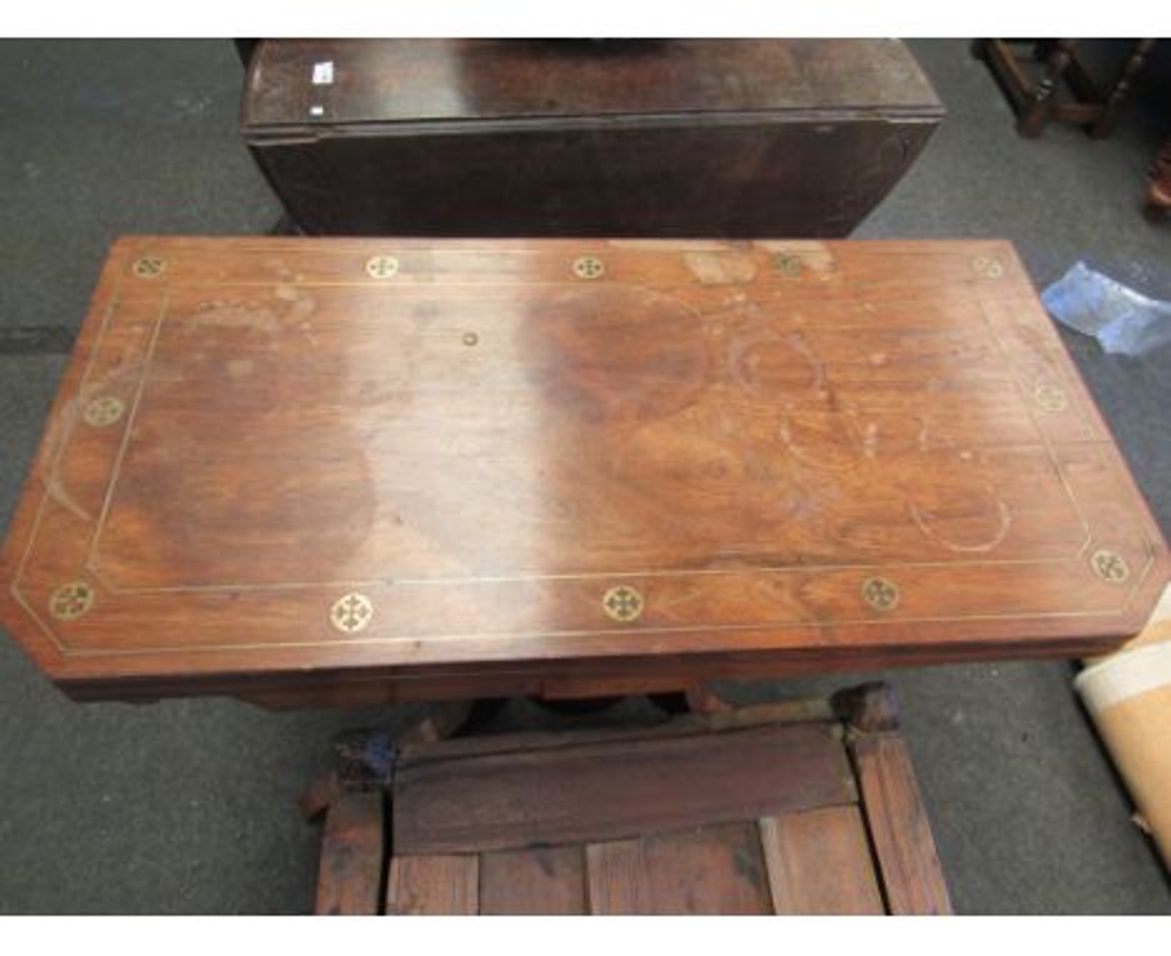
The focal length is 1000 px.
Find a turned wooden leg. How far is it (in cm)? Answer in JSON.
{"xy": [1044, 91], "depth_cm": 174.7}
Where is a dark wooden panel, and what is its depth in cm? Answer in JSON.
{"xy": [584, 136], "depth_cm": 115.1}
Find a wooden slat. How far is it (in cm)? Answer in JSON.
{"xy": [616, 789], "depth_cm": 84.1}
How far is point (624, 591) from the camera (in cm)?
74.5
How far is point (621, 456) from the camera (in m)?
0.806
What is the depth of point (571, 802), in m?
0.834
